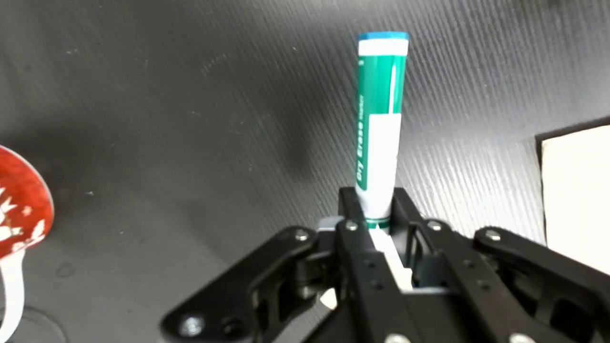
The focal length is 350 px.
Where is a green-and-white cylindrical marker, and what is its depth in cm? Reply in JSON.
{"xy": [382, 45], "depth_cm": 12.9}
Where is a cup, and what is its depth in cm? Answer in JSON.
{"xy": [26, 201], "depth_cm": 23.4}
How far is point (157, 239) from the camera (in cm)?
27.2
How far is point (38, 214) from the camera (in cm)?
24.3
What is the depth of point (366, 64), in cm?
13.5
